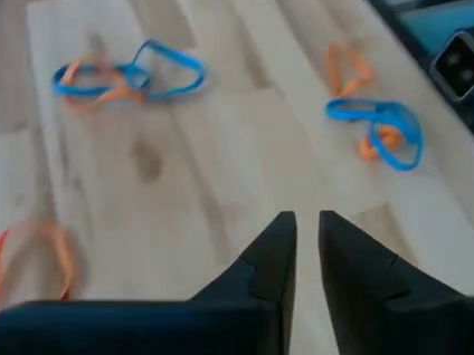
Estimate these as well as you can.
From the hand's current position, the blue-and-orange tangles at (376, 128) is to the right.
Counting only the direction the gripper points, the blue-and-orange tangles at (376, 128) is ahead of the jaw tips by 174 mm.
